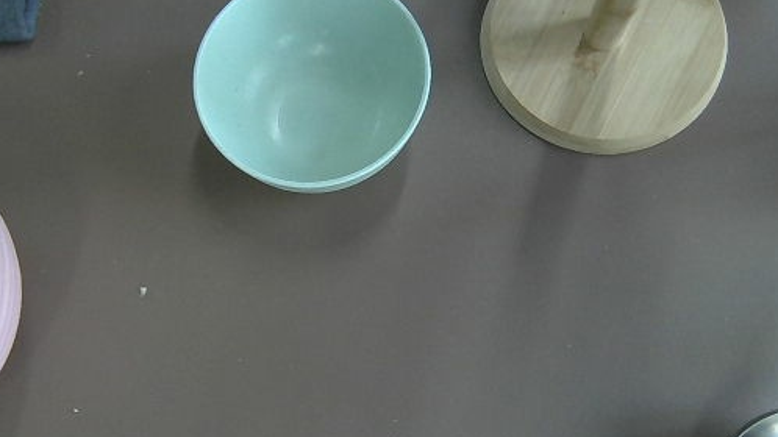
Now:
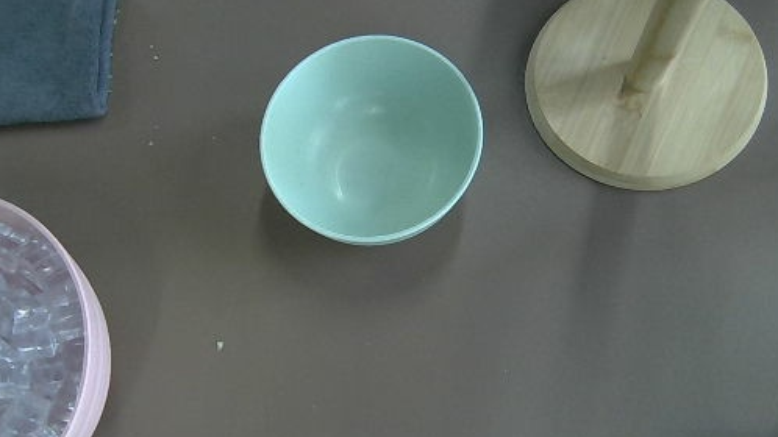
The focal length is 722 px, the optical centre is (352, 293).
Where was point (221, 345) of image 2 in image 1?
[144, 291]
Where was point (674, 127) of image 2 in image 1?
[628, 89]
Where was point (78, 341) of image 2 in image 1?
out of view
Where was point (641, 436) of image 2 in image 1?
[572, 405]
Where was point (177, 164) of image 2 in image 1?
[107, 96]
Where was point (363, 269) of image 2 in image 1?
[299, 219]
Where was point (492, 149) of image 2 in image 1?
[442, 100]
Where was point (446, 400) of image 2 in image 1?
[376, 359]
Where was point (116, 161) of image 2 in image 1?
[42, 89]
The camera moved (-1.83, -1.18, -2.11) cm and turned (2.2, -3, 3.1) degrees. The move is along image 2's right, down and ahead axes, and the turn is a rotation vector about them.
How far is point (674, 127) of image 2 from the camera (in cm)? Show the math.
Same point in image 1: (628, 89)
Lens distortion: small
With the camera's turn undone = (628, 89) rotated by (-2.2, 3, -3.1) degrees = (658, 99)
Disparity in y = 99 - 127 = -28 px
Pixels from centre = 99 - 293 = -194 px
Depth = (focal length * move down - pixels from centre * move ahead) / disparity = (722 * (-1.18) - (-194) * (-2.11)) / (-28) = (-851.96 - 409.34) / (-28) = -1261.3 / (-28) = 45.0 cm
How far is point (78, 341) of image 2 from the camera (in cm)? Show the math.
Same point in image 1: out of view, so can't triangulate
Depth ≈ 41.7 cm
